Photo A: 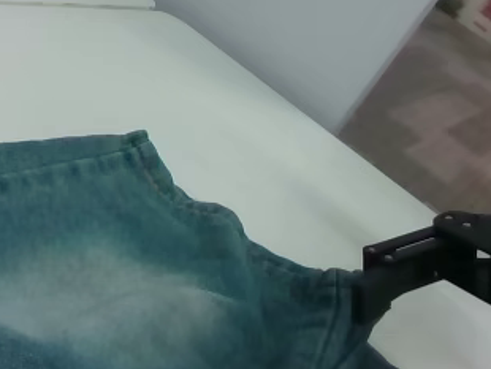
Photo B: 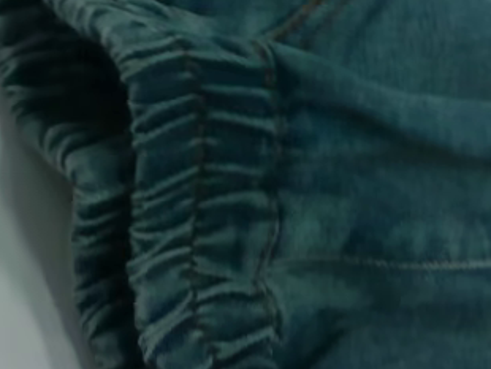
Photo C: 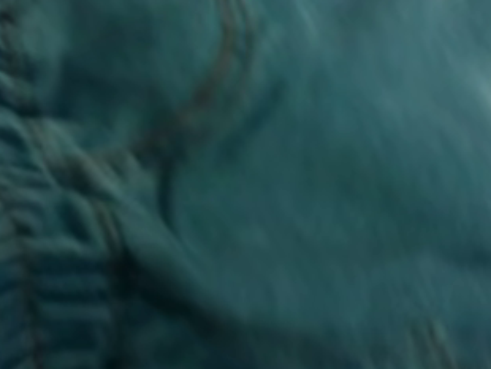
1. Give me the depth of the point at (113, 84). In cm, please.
~25.4 cm
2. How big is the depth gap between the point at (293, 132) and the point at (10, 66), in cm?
~6.1 cm
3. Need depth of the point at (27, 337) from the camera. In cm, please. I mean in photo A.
~33.2 cm
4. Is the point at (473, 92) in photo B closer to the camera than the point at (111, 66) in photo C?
No
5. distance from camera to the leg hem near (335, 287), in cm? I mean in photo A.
~46.1 cm
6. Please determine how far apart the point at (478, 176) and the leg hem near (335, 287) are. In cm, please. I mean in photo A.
~365.0 cm
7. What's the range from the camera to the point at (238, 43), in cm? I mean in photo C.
~28.2 cm
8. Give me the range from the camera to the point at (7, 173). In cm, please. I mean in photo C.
~22.0 cm
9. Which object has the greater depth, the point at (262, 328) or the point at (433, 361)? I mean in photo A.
The point at (433, 361)
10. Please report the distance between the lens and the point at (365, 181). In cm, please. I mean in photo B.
~26.3 cm
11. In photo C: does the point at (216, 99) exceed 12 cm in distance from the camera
Yes
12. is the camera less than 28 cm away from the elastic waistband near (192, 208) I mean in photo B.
Yes
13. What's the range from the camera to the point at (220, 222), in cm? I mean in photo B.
~23.0 cm
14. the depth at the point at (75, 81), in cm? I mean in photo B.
~24.5 cm
